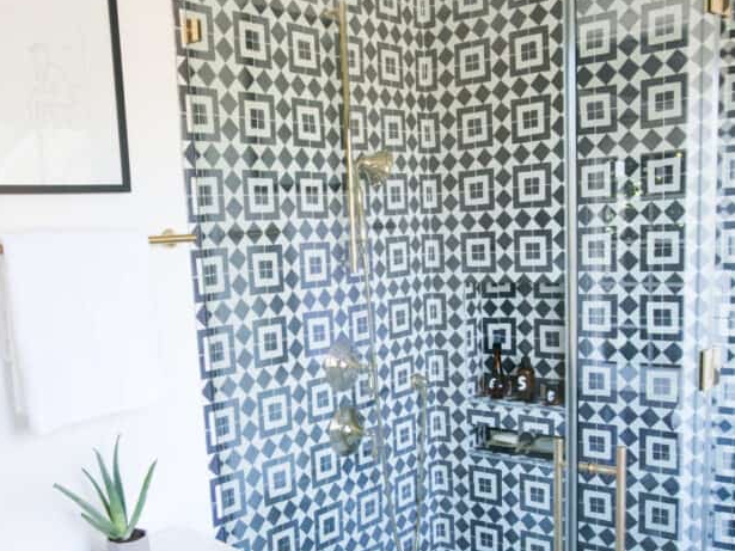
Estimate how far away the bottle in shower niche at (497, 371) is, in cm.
199.0
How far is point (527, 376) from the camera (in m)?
1.921
